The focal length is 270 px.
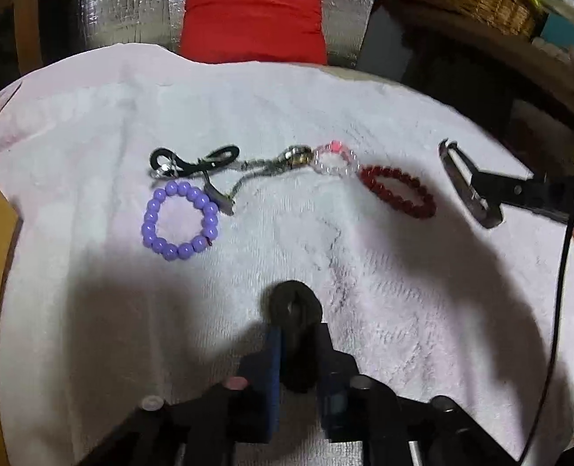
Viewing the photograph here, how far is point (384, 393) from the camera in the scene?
0.218 ft

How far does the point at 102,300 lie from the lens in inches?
4.86

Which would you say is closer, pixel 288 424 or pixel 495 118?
pixel 288 424

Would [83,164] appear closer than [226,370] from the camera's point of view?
No

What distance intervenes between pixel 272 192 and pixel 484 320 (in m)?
0.172

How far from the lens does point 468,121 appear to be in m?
0.443

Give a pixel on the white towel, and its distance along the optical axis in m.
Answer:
(381,312), 0.138 m

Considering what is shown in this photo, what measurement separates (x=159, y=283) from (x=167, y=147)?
5.55 inches

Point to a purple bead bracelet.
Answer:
(178, 220)

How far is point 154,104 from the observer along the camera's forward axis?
0.293m

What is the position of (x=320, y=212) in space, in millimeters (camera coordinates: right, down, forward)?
(22, -14, 180)

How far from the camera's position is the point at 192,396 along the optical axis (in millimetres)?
99

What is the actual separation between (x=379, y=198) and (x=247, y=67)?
15.28 inches

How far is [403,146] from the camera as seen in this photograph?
0.897 ft

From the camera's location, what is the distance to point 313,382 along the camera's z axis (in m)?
0.107

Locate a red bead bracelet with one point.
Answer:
(397, 191)

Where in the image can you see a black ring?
(295, 307)

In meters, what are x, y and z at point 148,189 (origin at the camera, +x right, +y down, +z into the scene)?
(-0.102, -0.034, 0.180)

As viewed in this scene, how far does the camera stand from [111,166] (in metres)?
0.199

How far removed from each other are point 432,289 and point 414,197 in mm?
91

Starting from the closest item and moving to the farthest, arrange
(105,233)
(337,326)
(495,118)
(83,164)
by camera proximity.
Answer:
1. (337,326)
2. (105,233)
3. (83,164)
4. (495,118)

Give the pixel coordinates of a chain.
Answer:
(260, 171)
